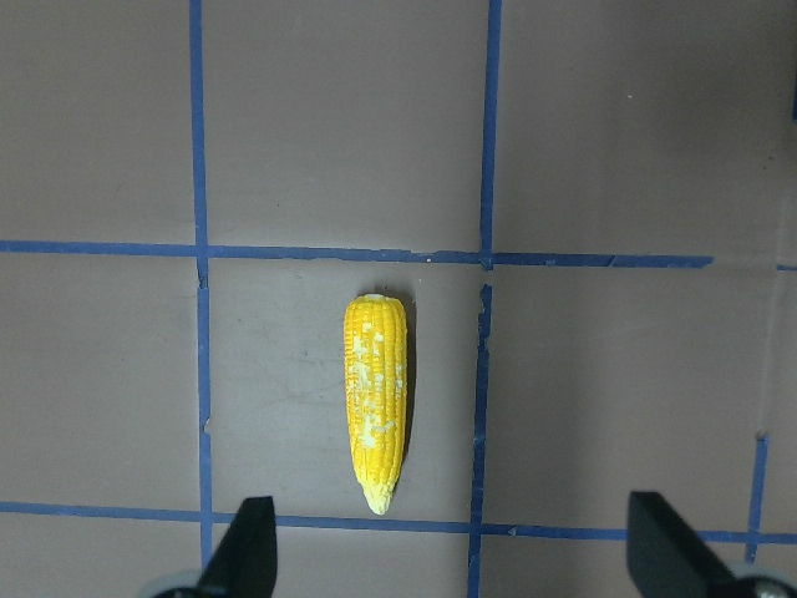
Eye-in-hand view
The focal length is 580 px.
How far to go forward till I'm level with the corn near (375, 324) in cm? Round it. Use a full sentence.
The fingertips would come level with the corn after a forward move of 34 cm.

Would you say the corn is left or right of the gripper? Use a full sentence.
Compared with the jaws, the corn is off to the left.

